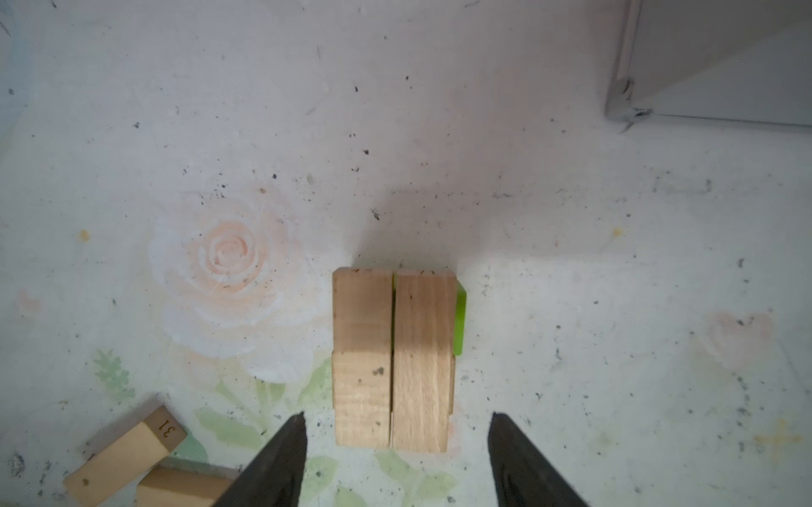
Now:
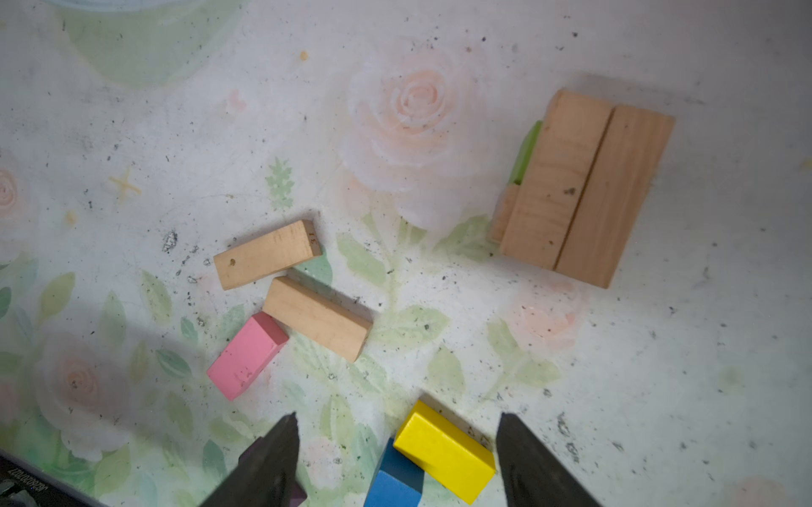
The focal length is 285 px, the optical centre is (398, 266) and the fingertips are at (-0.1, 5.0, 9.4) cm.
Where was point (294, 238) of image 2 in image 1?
[143, 440]
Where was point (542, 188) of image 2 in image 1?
[351, 374]
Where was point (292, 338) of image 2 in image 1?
out of view
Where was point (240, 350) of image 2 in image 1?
out of view
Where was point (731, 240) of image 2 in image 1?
[571, 321]
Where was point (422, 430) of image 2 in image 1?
out of view
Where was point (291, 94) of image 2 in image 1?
[87, 279]
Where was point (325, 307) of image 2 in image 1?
[203, 498]
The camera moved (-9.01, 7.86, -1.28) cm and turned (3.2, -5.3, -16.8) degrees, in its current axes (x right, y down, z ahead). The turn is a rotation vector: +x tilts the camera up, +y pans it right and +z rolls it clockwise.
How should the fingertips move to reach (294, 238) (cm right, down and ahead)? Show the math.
In image 1: (143, 440)
Lens distortion: small
With the camera's turn undone = (143, 440) rotated by (-3.2, 5.3, 16.8) degrees = (143, 373)
Shift in x = 143 − 294 = -151 px
Pixels from centre = 143 − 398 = -255 px
Depth = (focal length × move right − pixels from centre × move ahead) ÷ shift = (285 × (-9.01) − (-255) × (-1.28)) ÷ (-151) = (-2567.85 − 326.4) ÷ (-151) = -2894.25 ÷ (-151) = 19.2 cm
Right of the camera = (x − centre x) × depth ÷ focal length = (294 − 398) × 19.2 ÷ 285 = -7.0 cm
Down from the camera = (y − centre y) × depth ÷ focal length = (238 − 266) × 19.2 ÷ 285 = -1.9 cm
From the fingertips = (right, down, depth) − fingertips = (-7.0, -1.9, 19.2) − (-0.1, 5.0, 9.4) = (-6.9, -6.9, 9.8) cm
Between the fingers? no
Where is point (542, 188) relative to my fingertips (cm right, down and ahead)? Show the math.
In image 1: (351, 374)
Lens distortion: small
With the camera's turn undone = (351, 374) rotated by (-3.2, 5.3, 16.8) degrees = (345, 376)
Shift in x = 345 − 542 = -197 px
Pixels from centre = 345 − 398 = -53 px
Depth = (focal length × move right − pixels from centre × move ahead) ÷ shift = (285 × (-9.01) − (-53) × (-1.28)) ÷ (-197) = (-2567.85 − 67.84) ÷ (-197) = -2635.69 ÷ (-197) = 13.4 cm
Right of the camera ≈ 6.8 cm
Down from the camera ≈ -3.4 cm
From the fingertips = (right, down, depth) − fingertips = (6.8, -3.4, 13.4) − (-0.1, 5.0, 9.4) = (6.9, -8.4, 4.0) cm
Between the fingers? no
